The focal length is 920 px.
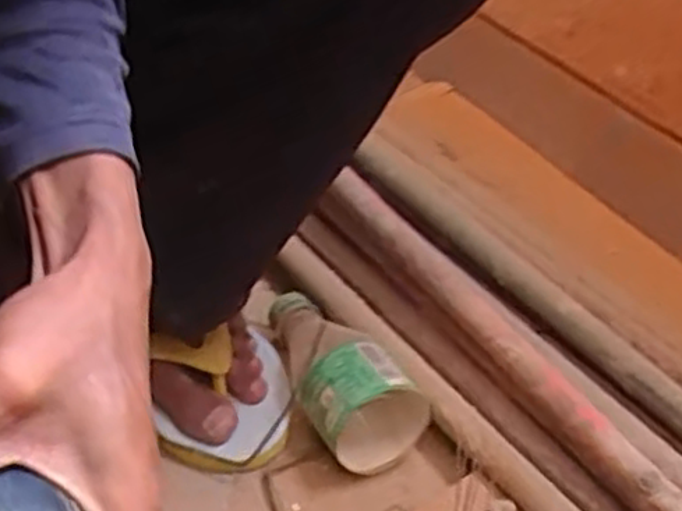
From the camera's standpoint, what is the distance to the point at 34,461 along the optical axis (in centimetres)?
25.3

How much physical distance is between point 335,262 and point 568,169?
0.24 m

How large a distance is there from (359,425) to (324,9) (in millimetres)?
264

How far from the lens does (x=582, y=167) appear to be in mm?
731

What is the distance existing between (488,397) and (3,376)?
34.7 cm

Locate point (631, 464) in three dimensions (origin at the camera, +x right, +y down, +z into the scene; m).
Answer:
(0.146, 0.106, 0.473)

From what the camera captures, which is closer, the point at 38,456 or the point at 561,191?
the point at 38,456

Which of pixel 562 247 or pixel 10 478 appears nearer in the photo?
pixel 10 478

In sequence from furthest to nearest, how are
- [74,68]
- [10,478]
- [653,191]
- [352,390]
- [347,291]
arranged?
1. [653,191]
2. [347,291]
3. [352,390]
4. [74,68]
5. [10,478]

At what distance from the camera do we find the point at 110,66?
1.166 ft

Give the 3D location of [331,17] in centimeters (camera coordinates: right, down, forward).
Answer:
(-0.4, -9.5, 36.5)

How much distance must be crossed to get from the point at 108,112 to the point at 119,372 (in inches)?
4.32

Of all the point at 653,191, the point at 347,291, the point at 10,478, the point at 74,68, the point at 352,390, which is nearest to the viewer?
the point at 10,478

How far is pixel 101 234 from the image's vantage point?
300mm

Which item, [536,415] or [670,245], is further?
[670,245]

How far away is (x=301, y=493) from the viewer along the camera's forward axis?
0.52 m

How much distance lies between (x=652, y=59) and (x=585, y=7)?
0.07 meters

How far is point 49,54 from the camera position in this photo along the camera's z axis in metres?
0.34

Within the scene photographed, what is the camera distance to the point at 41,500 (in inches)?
9.74

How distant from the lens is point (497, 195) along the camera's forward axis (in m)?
0.71

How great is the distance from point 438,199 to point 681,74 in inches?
7.06

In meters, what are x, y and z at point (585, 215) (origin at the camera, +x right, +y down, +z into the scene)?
(0.185, -0.031, 0.707)

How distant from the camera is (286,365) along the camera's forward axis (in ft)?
1.87
